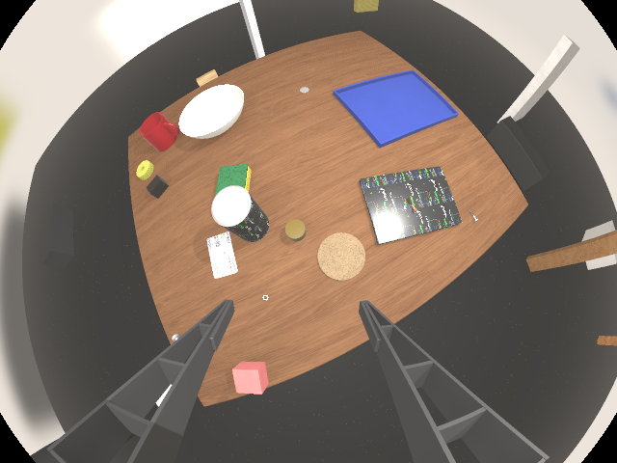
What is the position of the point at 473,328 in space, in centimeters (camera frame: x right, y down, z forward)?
(97.6, 57.2, 97.2)

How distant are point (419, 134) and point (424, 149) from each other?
1.72 inches

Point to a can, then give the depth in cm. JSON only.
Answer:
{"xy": [239, 213], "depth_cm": 30.8}

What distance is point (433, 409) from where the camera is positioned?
869 mm

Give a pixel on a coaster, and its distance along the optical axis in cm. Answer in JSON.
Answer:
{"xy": [341, 256], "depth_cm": 40.1}

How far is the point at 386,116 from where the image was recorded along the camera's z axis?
475 millimetres

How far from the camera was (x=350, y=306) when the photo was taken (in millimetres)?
382

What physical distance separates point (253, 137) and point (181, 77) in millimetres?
2210

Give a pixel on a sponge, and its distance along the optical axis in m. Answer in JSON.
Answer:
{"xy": [233, 177], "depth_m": 0.430}

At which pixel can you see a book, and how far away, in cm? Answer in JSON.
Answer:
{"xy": [398, 210], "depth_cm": 40.5}

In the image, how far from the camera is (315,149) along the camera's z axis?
0.465m

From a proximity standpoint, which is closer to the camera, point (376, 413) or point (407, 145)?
point (407, 145)

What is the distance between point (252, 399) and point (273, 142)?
1.272 metres

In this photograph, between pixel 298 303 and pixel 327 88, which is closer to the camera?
pixel 298 303

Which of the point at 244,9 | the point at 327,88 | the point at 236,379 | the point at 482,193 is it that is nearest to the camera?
the point at 236,379

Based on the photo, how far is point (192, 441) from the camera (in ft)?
2.900

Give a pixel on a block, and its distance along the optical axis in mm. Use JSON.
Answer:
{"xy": [251, 377], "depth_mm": 316}

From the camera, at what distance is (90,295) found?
1184mm

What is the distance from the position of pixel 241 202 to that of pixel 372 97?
1.454ft

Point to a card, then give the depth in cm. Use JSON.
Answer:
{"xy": [222, 255], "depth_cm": 42.1}

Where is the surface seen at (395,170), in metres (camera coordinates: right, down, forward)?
(0.187, -0.131, 0.440)

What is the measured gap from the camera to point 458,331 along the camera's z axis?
981 millimetres

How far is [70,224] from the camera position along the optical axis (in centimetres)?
134.1
